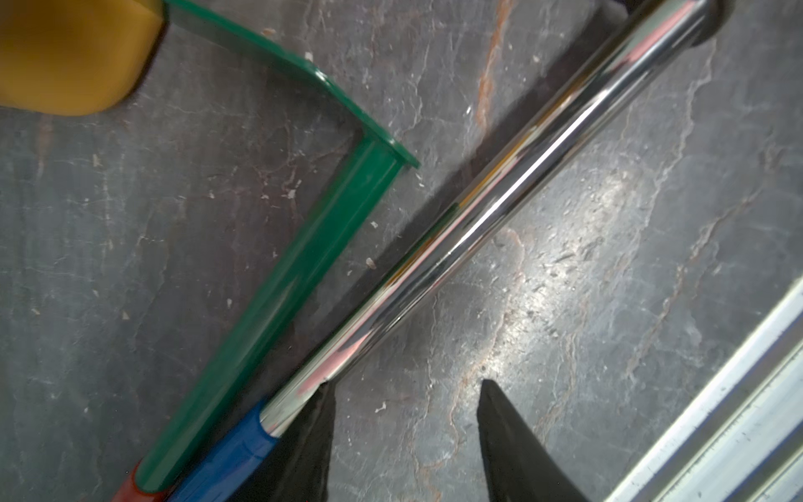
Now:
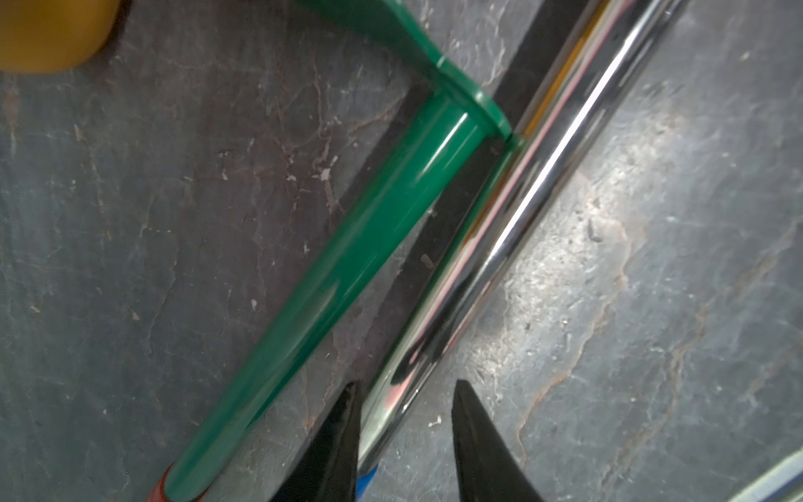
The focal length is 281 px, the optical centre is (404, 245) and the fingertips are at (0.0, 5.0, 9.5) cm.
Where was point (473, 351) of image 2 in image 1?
[410, 341]
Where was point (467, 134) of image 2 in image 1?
[389, 166]
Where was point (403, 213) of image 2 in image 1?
[343, 221]
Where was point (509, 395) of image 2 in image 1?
[441, 380]
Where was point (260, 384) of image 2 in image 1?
[224, 378]
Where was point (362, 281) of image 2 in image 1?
[313, 281]
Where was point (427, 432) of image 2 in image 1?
[374, 418]
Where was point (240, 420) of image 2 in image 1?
[203, 414]
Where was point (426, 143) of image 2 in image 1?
[360, 172]
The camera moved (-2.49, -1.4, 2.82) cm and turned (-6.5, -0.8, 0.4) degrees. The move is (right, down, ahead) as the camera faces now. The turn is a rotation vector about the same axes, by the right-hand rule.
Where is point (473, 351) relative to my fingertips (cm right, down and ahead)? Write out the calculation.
In image 1: (410, 341)
Lens distortion: small
Without the rotation = (410, 341) rotated by (6.5, 0.8, -0.4) degrees = (414, 307)
Disparity in x = 414 - 473 = -59 px
Pixels from centre = 414 - 404 = 10 px
Depth = (focal length × move right - pixels from centre × move ahead) / disparity = (281 × (-2.49) - 10 × 2.82) / (-59) = (-699.69 - 28.2) / (-59) = -727.89 / (-59) = 12.3 cm
Right of the camera ≈ 3.0 cm
Down from the camera ≈ 4.4 cm
Offset = (right, down, depth) - fingertips = (3.0, 4.4, 12.3) - (0.0, 5.0, 9.5) = (3.0, -0.6, 2.8) cm
Between the fingers? no
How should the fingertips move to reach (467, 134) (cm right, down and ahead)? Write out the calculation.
In image 1: (389, 166)
Lens distortion: small
Without the rotation = (389, 166) rotated by (6.5, 0.8, -0.4) degrees = (392, 130)
Disparity in x = 392 - 467 = -75 px
Pixels from centre = 392 - 404 = -12 px
Depth = (focal length × move right - pixels from centre × move ahead) / disparity = (281 × (-2.49) - (-12) × 2.82) / (-75) = (-699.69 - (-33.84)) / (-75) = -665.85 / (-75) = 8.9 cm
Right of the camera ≈ 2.0 cm
Down from the camera ≈ -3.3 cm
Offset = (right, down, depth) - fingertips = (2.0, -3.3, 8.9) - (0.0, 5.0, 9.5) = (2.0, -8.3, -0.6) cm
Between the fingers? no
